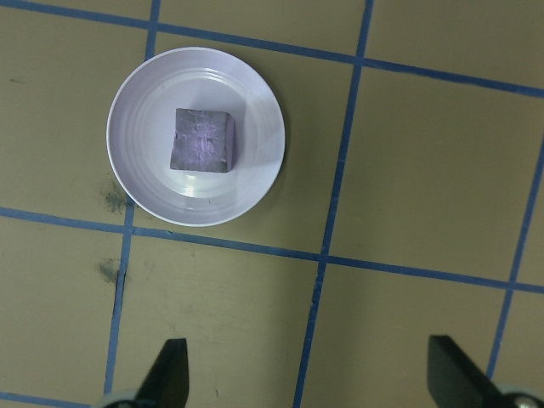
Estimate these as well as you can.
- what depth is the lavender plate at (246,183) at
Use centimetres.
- Looks like 47 centimetres.
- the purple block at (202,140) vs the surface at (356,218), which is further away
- The surface at (356,218) is farther.
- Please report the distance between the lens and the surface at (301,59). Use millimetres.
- That's 459 millimetres.
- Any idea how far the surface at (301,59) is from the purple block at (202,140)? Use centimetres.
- Just about 16 centimetres.
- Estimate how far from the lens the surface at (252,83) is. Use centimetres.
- I'd estimate 45 centimetres.
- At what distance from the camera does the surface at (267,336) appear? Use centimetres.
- Estimated at 50 centimetres.
